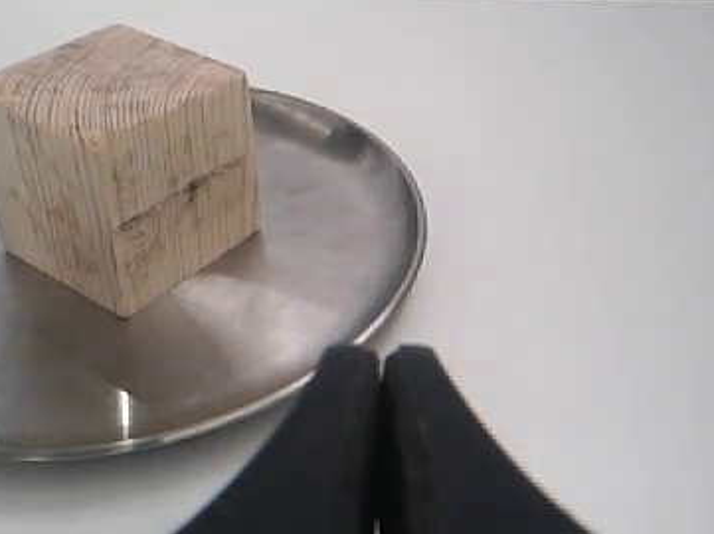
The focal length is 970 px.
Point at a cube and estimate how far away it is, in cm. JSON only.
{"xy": [117, 143], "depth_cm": 35.7}
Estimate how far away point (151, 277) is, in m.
0.40
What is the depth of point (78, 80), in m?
0.39
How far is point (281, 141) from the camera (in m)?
0.49
